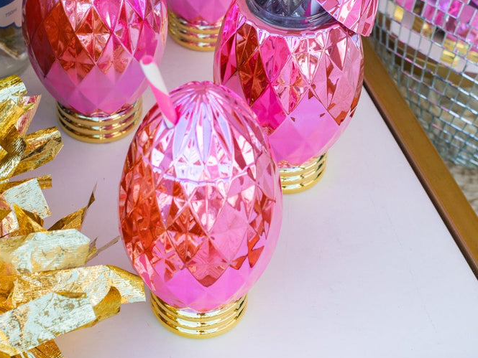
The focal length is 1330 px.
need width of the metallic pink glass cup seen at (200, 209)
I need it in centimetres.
9.0 cm.

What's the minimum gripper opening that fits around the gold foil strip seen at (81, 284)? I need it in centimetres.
2.2 cm.

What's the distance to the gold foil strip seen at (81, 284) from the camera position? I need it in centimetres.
74.4 cm.

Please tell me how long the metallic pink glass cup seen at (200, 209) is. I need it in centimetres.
14.1 cm.

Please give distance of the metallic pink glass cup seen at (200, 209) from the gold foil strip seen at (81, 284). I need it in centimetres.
8.2 cm.

